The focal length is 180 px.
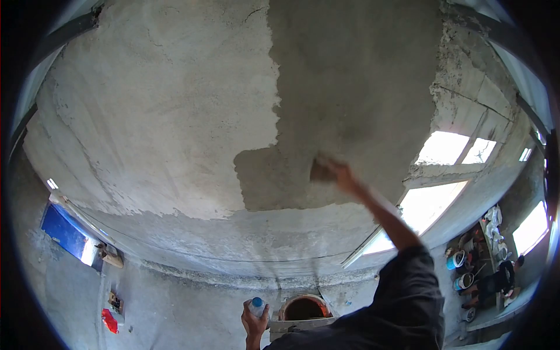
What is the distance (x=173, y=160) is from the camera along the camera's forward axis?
1.990 feet

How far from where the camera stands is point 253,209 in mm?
875

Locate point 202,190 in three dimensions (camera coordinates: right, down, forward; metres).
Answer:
(-0.358, 0.072, 0.745)

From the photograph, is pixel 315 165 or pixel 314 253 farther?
pixel 314 253

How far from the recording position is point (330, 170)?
19.03 inches

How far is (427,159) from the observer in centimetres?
70.0

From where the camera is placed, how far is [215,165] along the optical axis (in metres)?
0.64

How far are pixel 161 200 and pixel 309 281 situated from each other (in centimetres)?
223.8

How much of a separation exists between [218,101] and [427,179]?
1.04m

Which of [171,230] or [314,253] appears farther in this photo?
[314,253]

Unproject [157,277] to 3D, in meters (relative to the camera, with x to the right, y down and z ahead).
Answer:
(-2.027, 1.657, 2.021)

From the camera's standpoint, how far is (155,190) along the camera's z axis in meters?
0.74

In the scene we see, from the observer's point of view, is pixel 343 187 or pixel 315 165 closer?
pixel 343 187

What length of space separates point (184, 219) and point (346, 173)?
0.96 metres

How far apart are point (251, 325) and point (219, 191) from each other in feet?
1.82

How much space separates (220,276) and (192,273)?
0.46 meters

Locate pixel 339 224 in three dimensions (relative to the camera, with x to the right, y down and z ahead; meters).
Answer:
(0.342, 0.302, 1.029)

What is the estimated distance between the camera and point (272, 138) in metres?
0.56

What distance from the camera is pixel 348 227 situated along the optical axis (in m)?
1.08

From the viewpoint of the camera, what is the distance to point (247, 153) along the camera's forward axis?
0.60 metres

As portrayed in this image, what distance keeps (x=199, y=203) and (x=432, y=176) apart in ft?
4.10

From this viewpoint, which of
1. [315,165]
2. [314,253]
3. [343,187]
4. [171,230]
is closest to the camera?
[343,187]

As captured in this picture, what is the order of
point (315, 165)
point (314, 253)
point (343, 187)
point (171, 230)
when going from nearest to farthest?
1. point (343, 187)
2. point (315, 165)
3. point (171, 230)
4. point (314, 253)
